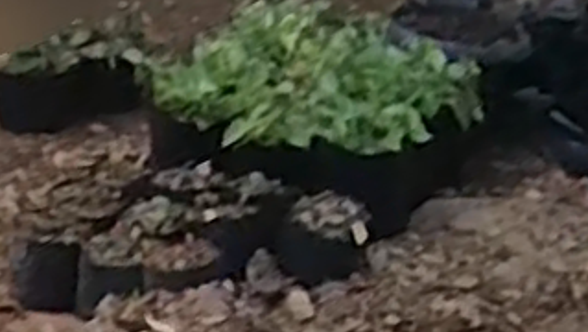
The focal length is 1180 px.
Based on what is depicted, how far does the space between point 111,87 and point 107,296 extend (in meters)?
0.639

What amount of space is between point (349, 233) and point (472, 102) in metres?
0.377

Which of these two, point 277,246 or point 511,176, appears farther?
point 511,176

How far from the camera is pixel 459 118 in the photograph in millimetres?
1730

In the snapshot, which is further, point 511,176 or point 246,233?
point 511,176

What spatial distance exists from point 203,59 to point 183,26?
2.312 ft

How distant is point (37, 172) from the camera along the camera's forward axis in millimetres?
1693

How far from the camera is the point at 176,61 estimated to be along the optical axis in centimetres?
164.9

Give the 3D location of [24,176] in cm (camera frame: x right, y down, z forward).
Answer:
(-38.9, 1.4, 168.5)

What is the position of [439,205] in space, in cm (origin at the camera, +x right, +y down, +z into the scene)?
(20.3, 5.6, 167.3)

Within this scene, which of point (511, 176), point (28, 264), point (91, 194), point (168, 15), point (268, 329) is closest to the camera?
point (268, 329)

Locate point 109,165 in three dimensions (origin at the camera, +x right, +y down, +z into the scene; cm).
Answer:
(-24.6, -0.2, 156.6)

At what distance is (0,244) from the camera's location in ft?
4.856

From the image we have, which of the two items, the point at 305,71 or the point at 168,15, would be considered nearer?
the point at 305,71

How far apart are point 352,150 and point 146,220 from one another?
315 millimetres

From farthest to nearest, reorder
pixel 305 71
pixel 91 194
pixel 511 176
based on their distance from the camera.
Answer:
pixel 511 176 → pixel 305 71 → pixel 91 194

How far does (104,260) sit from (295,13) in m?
0.716

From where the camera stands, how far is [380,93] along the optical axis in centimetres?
162.6

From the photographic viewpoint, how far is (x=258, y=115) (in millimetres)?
1601

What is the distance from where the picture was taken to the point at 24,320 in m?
1.336

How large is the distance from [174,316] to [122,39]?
0.861 meters

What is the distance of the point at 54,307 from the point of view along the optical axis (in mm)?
1357

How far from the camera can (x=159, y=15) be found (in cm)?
241.3
